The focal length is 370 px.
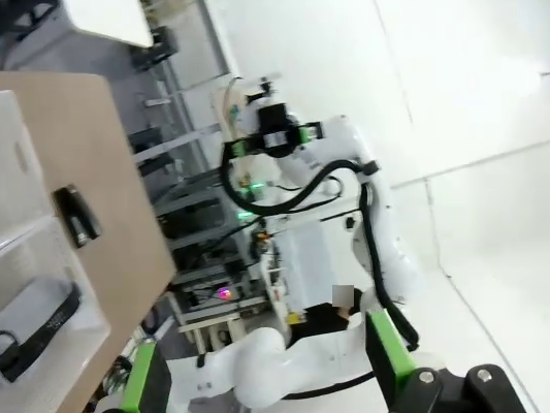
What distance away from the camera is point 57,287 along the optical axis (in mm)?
512

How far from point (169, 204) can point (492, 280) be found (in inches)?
146.84

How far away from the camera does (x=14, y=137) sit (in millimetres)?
468

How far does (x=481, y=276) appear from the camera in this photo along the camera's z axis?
412.5 cm

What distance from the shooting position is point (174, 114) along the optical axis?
3.877 metres

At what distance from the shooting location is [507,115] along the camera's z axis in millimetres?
3869

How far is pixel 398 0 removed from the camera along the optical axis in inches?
140.45

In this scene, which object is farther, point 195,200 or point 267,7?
point 267,7

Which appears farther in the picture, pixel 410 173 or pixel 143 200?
pixel 410 173

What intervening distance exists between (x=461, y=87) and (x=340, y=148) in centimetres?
396.1

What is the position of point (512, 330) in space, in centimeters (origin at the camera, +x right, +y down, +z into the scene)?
(236.7, 118.3, 304.7)

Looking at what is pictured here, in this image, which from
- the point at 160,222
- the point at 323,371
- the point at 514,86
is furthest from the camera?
the point at 514,86

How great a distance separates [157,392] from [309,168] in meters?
0.614

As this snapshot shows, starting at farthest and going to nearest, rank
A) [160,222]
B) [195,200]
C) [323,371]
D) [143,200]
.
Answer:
1. [160,222]
2. [195,200]
3. [143,200]
4. [323,371]

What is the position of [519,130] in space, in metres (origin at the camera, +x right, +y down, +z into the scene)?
(3.040, -0.975, 3.912)

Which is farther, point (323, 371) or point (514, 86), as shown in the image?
point (514, 86)

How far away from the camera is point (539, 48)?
350.6 centimetres

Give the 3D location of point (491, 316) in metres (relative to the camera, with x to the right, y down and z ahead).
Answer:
(2.303, 1.119, 3.385)

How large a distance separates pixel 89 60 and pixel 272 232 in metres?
1.935

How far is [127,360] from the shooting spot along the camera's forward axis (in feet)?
2.722

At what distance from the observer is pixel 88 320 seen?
0.554 meters

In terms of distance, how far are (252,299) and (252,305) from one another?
42 millimetres

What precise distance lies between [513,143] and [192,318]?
416.7 centimetres
